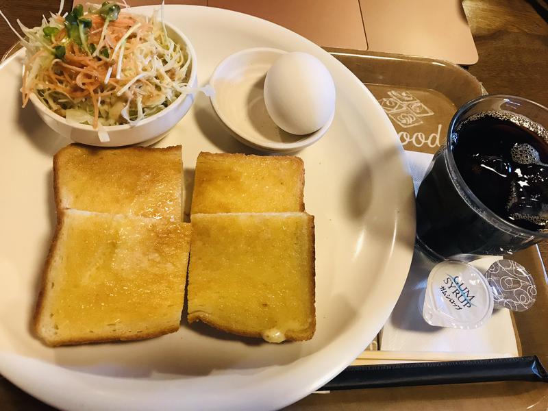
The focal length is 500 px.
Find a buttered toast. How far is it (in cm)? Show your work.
Pixel: (112, 278)
Endpoints: (35, 312), (189, 245)
Size in the image = sqrt((189 - 35)^2 + (312 - 245)^2) = 168 px
True size: about 8.1 cm
Distance from the camera = focal length * true size / size in the image = 500 * 8.1 / 168 = 24.1 cm
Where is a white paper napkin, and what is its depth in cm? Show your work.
Pixel: (441, 338)
Endpoints: (406, 151), (464, 353)
Size in the image = sqrt((464 - 406)^2 + (353 - 151)^2) = 210 px
True size: about 11.6 cm
Distance from the camera = focal length * true size / size in the image = 500 * 11.6 / 210 = 27.6 cm
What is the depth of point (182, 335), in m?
0.254
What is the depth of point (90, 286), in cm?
23.9
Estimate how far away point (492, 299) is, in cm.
27.9
